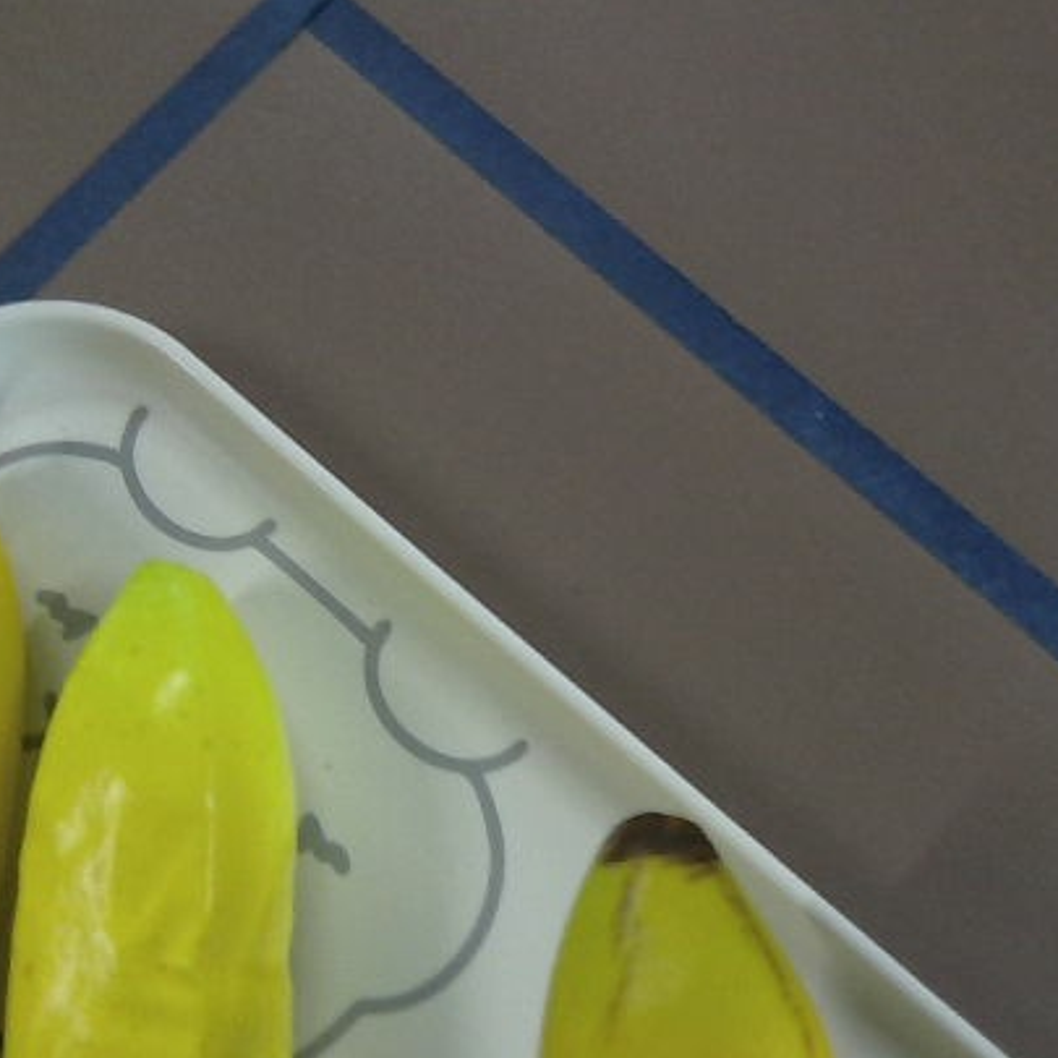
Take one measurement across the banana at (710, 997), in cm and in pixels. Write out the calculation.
Physical span: about 2.9 cm
Endpoints: (549, 997), (808, 997)
Apparent span = 808 - 549 = 259 px
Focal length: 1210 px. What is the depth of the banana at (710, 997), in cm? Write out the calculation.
Distance from the camera = focal length * physical span / apparent span = 1210 * 2.9 / 259 = 13.5 cm
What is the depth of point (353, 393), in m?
0.207
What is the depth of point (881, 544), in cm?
20.1
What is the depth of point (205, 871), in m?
0.158
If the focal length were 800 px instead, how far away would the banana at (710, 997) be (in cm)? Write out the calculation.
Distance from the camera = focal length * physical span / apparent span = 800 * 2.9 / 259 = 9.0 cm
